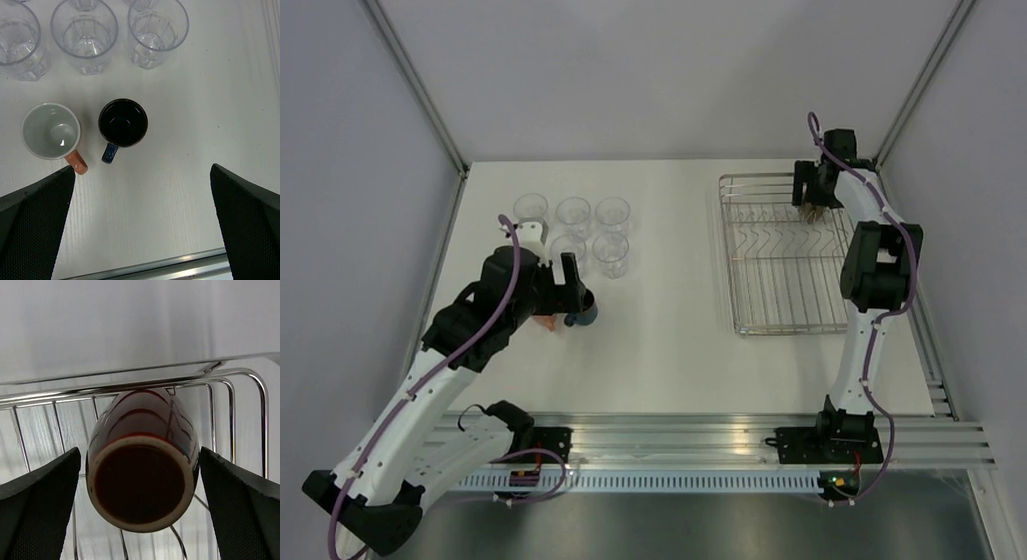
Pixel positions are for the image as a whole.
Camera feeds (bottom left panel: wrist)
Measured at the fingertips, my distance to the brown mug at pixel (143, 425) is 6cm.
